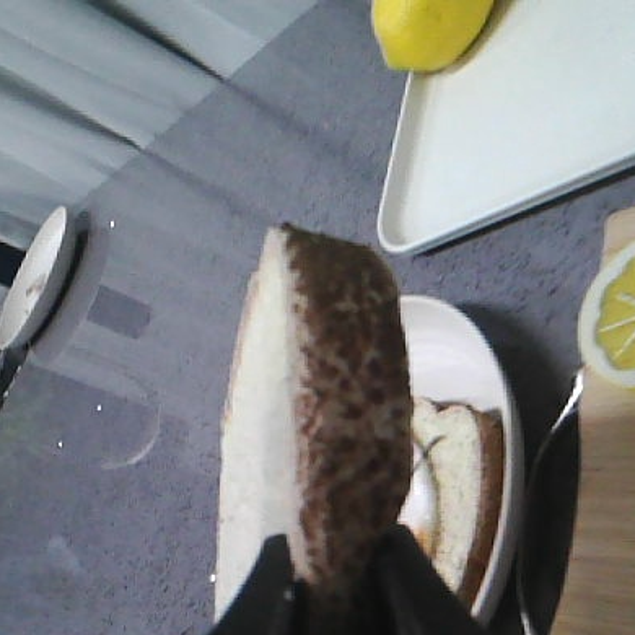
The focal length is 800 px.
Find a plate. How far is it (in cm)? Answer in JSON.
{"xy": [48, 248], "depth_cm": 114.5}
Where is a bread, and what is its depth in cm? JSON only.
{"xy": [315, 448], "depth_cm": 10.2}
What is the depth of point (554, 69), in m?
0.394
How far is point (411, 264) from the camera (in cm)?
42.8
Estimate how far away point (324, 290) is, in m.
0.109
